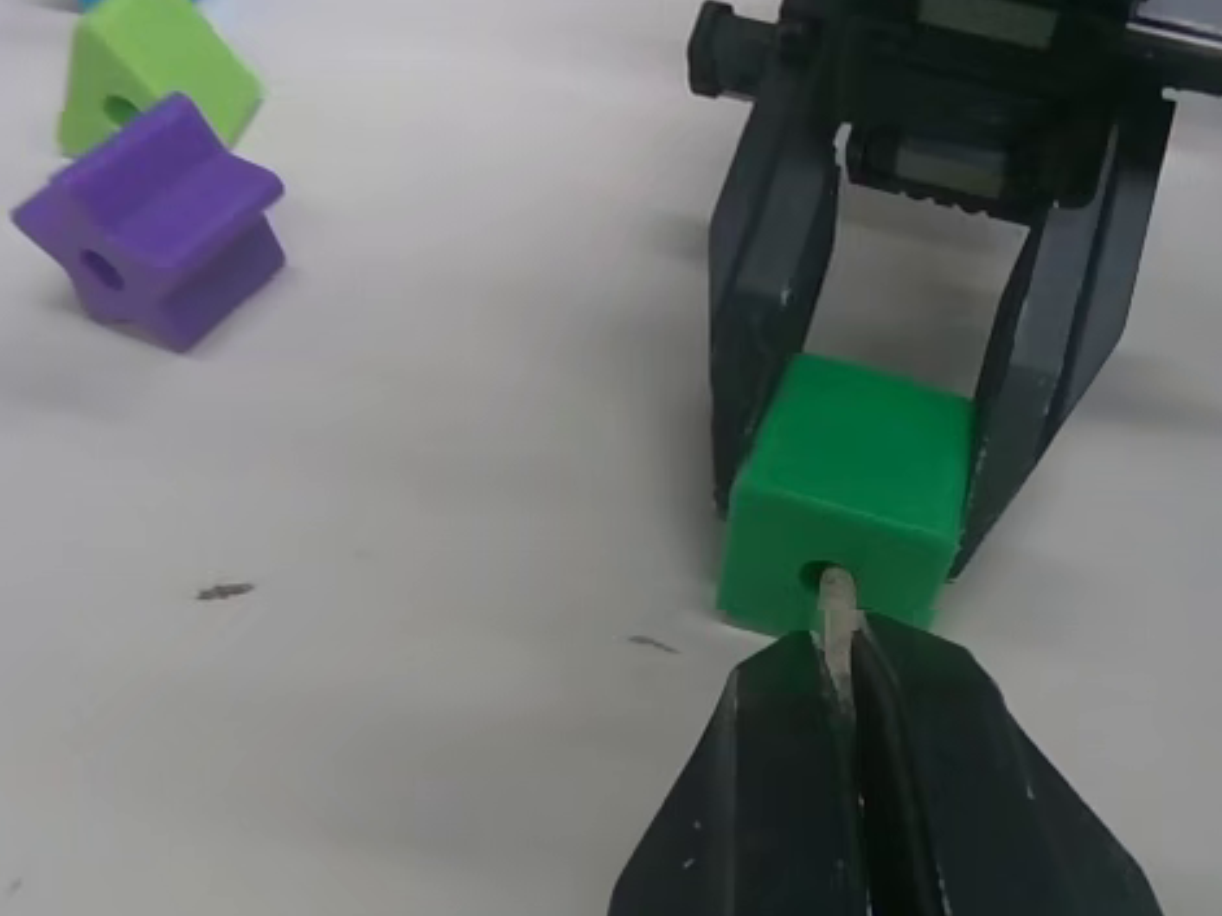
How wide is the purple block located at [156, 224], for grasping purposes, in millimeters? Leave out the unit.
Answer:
36
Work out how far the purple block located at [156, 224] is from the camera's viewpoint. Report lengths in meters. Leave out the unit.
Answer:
0.163
